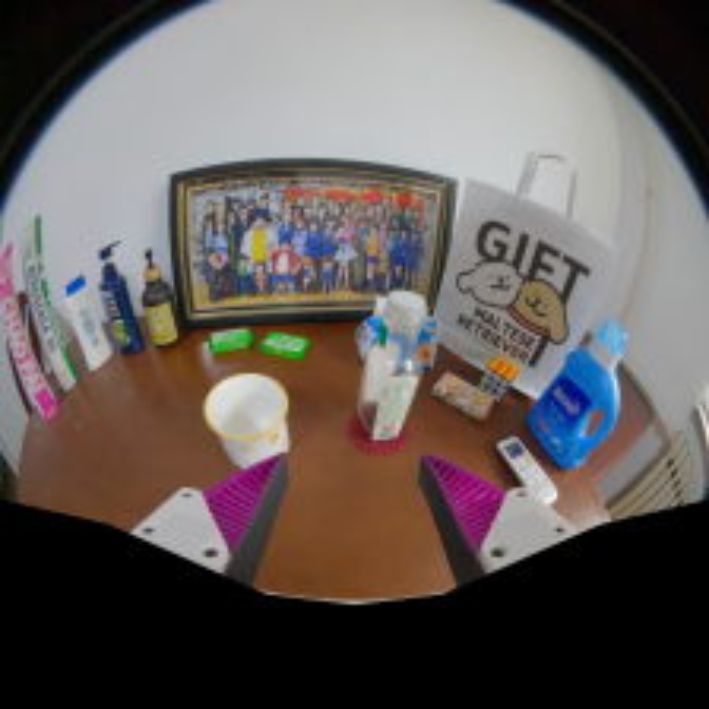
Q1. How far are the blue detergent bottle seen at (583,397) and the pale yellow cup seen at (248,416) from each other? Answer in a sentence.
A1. The Euclidean distance from the blue detergent bottle seen at (583,397) to the pale yellow cup seen at (248,416) measures 0.473 meters.

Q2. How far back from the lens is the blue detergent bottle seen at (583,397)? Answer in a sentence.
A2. In camera coordinates, the blue detergent bottle seen at (583,397) has a depth of 0.291 meters.

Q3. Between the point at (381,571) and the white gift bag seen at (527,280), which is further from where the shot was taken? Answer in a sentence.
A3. Measured from the camera, the farther of the white gift bag seen at (527,280) and the point at (381,571) is the white gift bag seen at (527,280).

